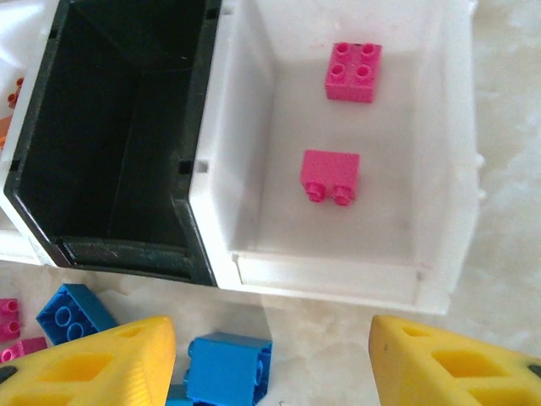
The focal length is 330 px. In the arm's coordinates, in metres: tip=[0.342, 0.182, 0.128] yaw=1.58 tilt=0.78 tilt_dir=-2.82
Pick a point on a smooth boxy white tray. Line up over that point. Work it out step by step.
Smooth boxy white tray: pixel (338, 283)
Going straight down, the gripper lands at: (327, 316)
Error right in the picture: about 0.011 m
Error up in the picture: about 0.017 m
Picture right, in the arm's axes = (cos(yaw), sin(yaw)) = (cos(1.58), sin(1.58)) = (-0.009, 1.000)
Picture up, in the arm's axes = (-sin(yaw), cos(yaw)) = (-1.000, -0.009)
Move = error right * picture right + error up * picture up = 0.011 * (-0.009, 1.000) + 0.017 * (-1.000, -0.009) = (-0.017, 0.011) m
New position = tip + move = (0.342, 0.182) + (-0.017, 0.011) = (0.325, 0.193) m
Length of the move = sqrt((-0.017)^2 + 0.011^2) = 0.02025 m
Lined up to begin with (within 0.02 m)? 0.02025 >= 0.02, so no
